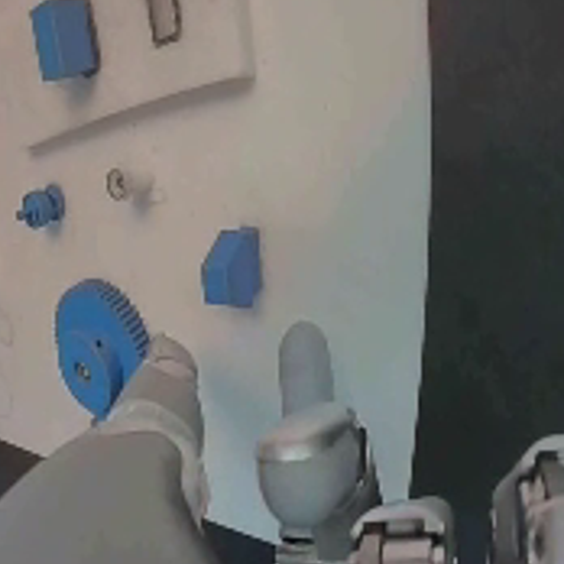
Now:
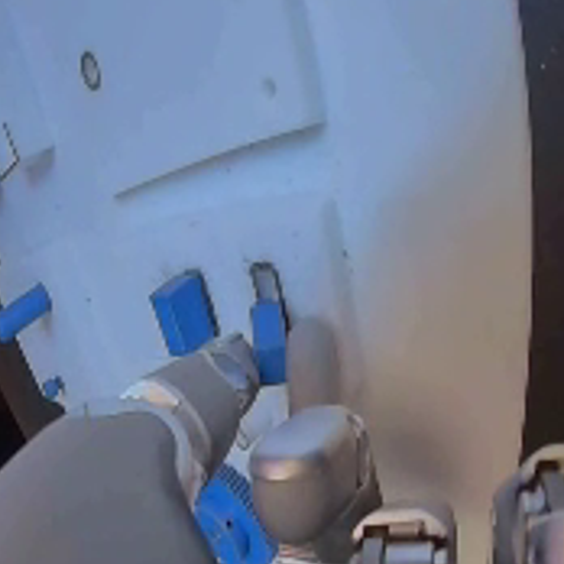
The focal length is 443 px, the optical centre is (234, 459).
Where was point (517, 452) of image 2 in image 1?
[435, 111]
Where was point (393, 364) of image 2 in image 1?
[293, 42]
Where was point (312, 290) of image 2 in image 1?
out of view
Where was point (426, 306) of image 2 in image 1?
out of view
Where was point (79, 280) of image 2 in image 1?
out of view
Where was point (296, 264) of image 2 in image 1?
out of view
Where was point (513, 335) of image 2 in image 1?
out of view
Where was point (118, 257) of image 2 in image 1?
out of view
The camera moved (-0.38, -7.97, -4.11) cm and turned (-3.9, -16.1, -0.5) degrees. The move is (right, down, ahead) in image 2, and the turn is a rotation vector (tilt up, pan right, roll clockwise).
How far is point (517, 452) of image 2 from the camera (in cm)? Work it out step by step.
In image 1: (435, 111)
Lens distortion: too large to triangulate
Estimated depth ~ 11.6 cm
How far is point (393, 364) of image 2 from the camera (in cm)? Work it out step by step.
In image 1: (293, 42)
Lens distortion: too large to triangulate
Estimated depth ~ 13.2 cm
